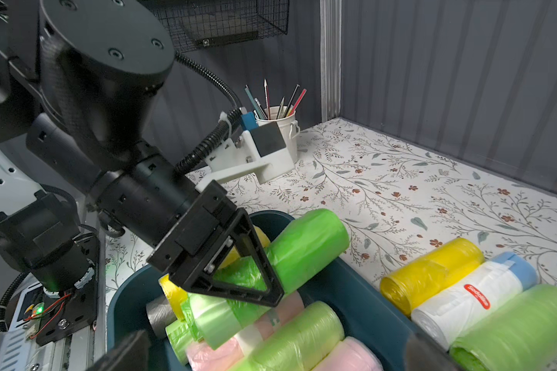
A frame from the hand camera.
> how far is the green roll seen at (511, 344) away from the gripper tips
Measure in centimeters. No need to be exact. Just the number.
26
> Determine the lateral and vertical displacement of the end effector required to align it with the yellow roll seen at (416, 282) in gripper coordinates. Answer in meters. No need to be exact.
0.16 right / 0.13 down
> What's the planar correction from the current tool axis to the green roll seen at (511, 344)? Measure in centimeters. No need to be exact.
21 right / 12 down
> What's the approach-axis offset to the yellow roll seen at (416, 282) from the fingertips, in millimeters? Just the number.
170
